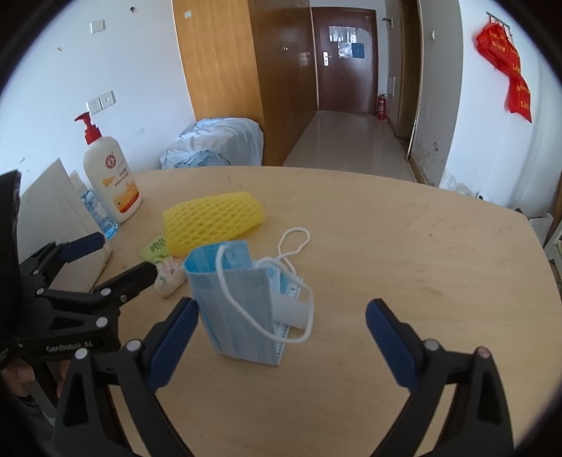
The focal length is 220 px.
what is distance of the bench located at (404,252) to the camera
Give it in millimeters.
Looks like 199 mm.
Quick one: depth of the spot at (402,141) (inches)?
About 85.6 in from the camera.
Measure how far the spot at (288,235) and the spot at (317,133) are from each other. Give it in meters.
Close to 2.578 m.
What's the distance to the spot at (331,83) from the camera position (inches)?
It's 110.8 in away.
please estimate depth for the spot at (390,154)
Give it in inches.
76.8 in or so.
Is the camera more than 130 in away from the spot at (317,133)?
No
